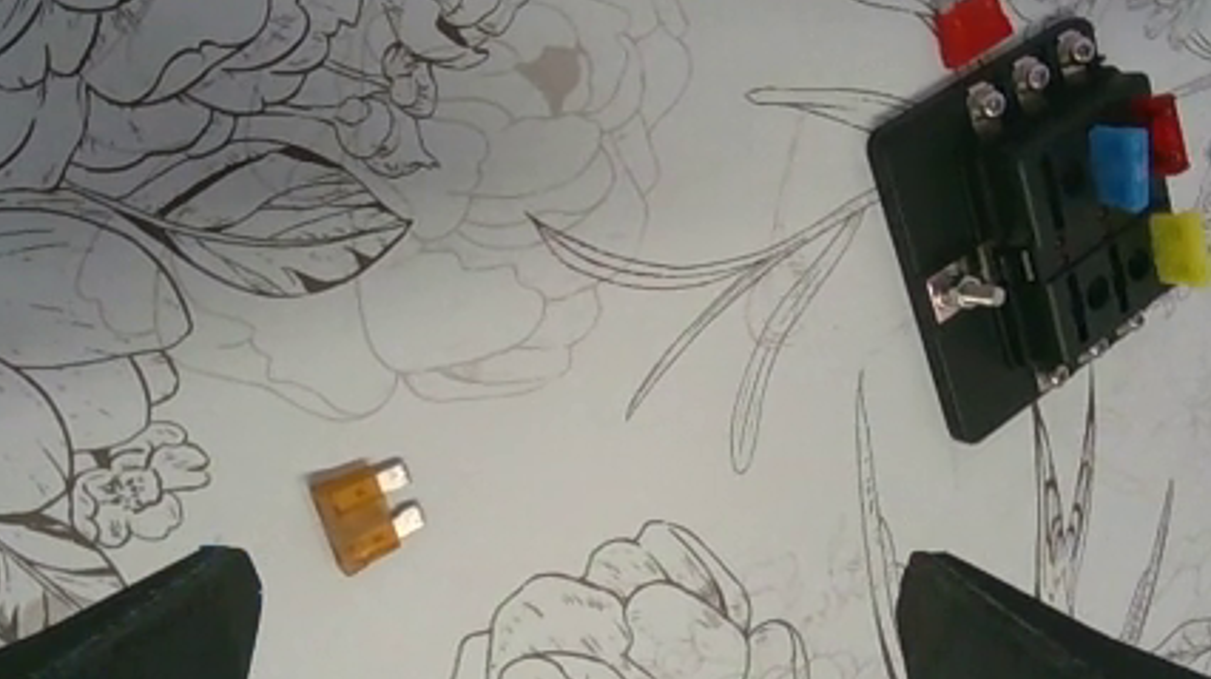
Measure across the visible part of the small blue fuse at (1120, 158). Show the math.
Physical size ≈ 1.8 cm
Edges: (1120, 129), (1120, 208)
Size in pixels = 208 - 129 = 79 px
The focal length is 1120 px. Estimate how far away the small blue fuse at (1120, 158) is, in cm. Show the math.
Distance = focal length · physical size / size in pixels = 1120 · 1.8 / 79 = 25.5 cm
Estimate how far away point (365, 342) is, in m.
0.21
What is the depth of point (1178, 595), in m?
0.35
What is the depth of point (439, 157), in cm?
20.9
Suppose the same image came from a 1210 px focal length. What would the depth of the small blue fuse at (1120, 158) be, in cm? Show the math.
Distance = focal length · physical size / size in pixels = 1210 · 1.8 / 79 = 27.6 cm
